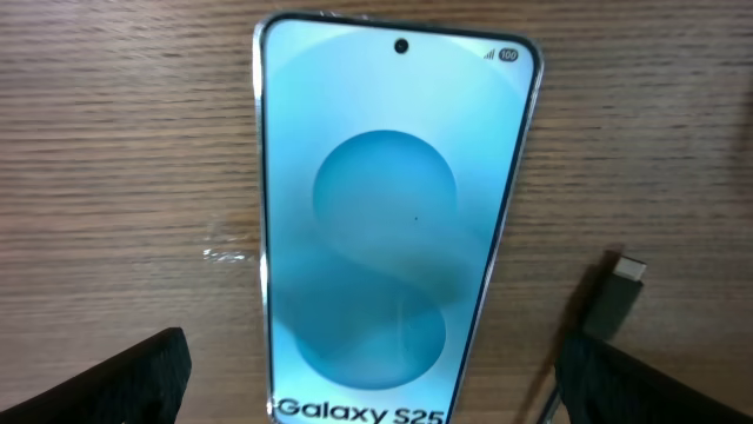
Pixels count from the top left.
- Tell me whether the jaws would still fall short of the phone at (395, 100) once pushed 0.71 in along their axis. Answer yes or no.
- Yes.
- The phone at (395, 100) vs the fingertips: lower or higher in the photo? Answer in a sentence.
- The phone at (395, 100) is higher in the photo.
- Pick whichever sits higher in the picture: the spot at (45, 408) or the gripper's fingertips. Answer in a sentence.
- In the picture, the gripper's fingertips appear higher than the spot at (45, 408).
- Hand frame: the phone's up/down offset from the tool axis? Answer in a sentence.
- Nudge it 2.2 in up.
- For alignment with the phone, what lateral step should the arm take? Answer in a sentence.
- It comes to 0.2 in right.
